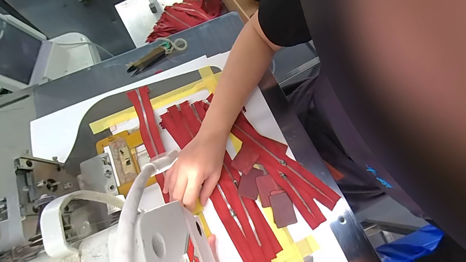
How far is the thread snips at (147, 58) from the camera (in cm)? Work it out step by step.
Opposite edges: (127, 72), (171, 45)
Actual span ≈ 10.9 cm
Span in the image = √((171 − 127)² + (72 − 45)²) = 52 px
Focal length ≈ 220 px
Depth = focal length × actual span / span in the image = 220 × 10.9 / 52 = 46.1 cm
